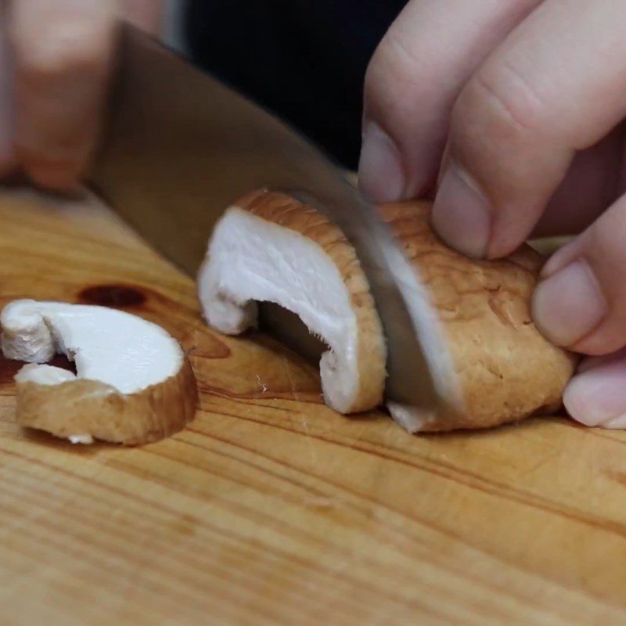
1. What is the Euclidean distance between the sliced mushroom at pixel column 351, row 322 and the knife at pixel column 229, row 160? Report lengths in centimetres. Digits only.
4.2
